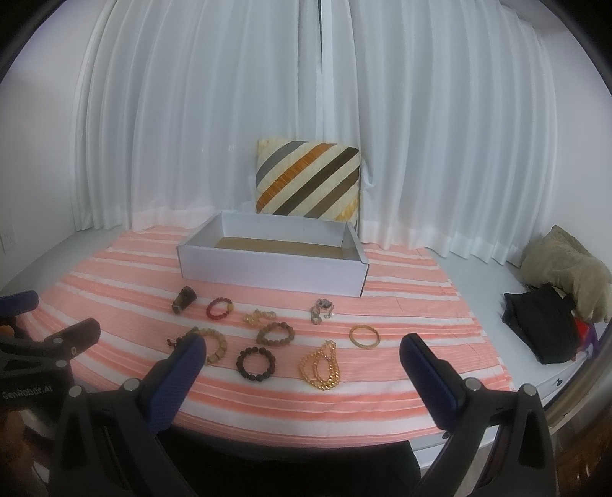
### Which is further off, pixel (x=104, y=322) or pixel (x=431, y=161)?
Pixel (x=431, y=161).

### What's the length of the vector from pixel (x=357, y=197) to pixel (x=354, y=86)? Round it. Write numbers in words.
Seventeen inches.

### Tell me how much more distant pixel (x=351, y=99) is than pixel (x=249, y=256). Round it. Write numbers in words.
Six inches.

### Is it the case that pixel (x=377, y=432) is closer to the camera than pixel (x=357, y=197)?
Yes.

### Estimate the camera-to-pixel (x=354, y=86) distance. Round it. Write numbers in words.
Twenty-six inches.

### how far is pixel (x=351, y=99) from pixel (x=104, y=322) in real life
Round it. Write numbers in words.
Forty inches.

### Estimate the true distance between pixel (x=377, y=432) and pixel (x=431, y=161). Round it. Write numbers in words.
Thirty-five inches.

